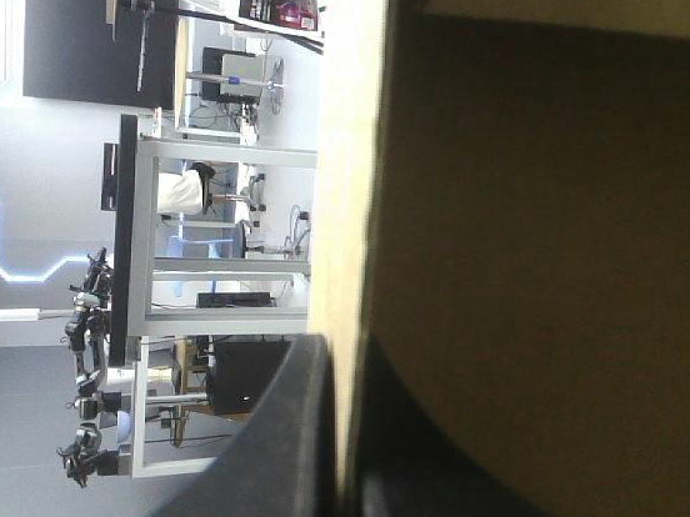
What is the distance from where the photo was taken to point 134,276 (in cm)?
145.5

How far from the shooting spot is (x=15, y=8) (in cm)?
369.6

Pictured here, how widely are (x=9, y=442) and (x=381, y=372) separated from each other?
166.57 inches

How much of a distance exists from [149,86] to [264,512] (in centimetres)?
427.4

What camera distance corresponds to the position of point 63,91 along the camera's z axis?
3.867 m

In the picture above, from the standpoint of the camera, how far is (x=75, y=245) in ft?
14.260

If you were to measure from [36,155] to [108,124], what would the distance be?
0.506 m

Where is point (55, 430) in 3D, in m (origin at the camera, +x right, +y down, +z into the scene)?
(-1.762, 1.043, 3.842)

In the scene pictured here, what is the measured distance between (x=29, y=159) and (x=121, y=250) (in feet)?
10.375

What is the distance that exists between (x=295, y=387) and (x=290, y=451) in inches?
0.67

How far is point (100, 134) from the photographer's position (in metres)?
4.140

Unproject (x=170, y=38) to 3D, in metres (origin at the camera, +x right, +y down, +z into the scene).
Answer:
(-1.121, -1.421, 3.882)

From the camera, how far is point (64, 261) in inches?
171.86

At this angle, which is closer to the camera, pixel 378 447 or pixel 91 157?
pixel 378 447

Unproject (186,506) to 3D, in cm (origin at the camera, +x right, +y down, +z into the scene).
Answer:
(-1.7, 2.6, 6.7)

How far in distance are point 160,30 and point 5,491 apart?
2807 mm

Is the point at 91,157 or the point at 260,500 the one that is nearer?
the point at 260,500

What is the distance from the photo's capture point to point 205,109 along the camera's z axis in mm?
4513

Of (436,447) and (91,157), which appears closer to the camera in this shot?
(436,447)

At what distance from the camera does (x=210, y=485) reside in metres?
0.072

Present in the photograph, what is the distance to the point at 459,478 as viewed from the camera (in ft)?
0.237
